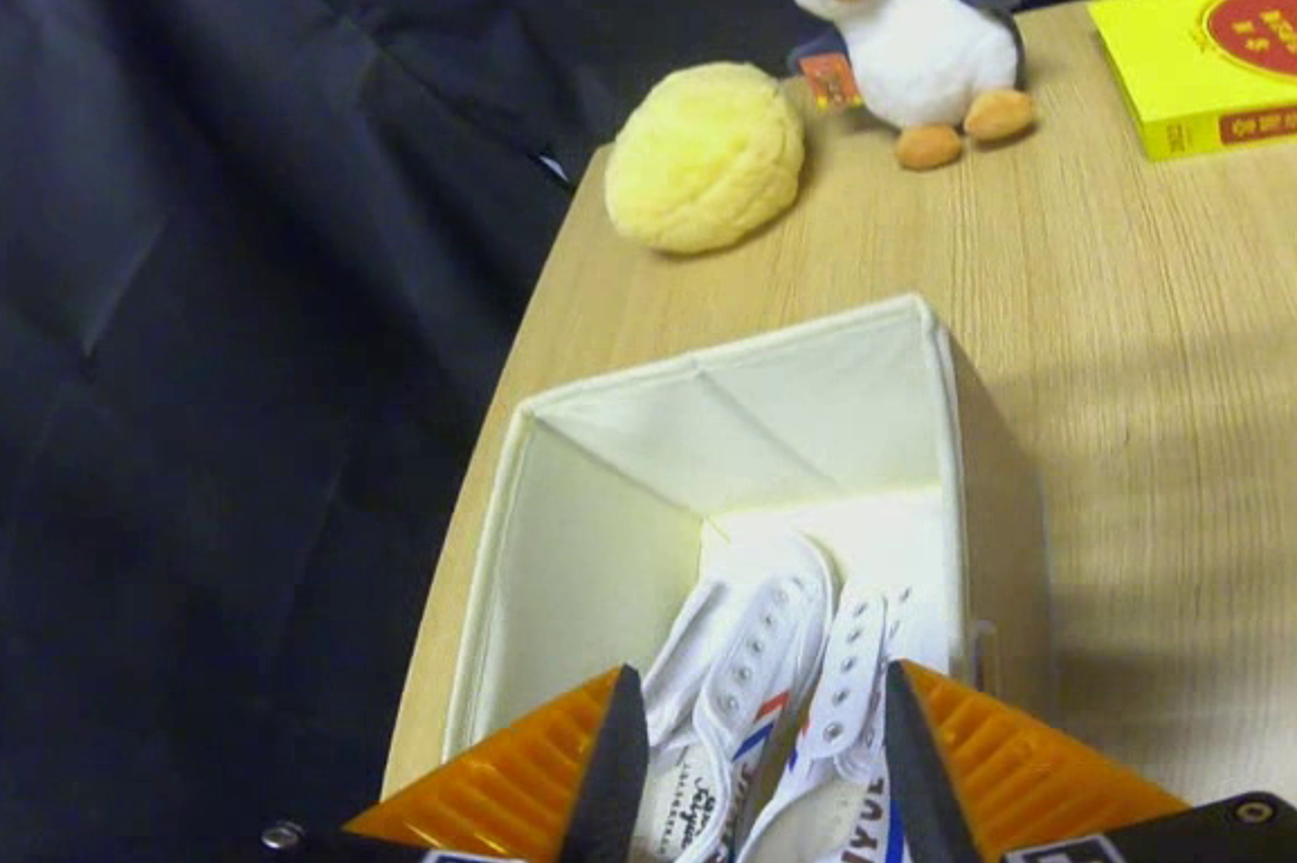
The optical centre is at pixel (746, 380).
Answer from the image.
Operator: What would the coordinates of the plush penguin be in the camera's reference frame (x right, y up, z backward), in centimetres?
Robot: (12.1, 25.8, -43.6)
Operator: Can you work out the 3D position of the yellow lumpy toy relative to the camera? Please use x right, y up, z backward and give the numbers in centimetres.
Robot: (-2.7, 18.9, -49.1)
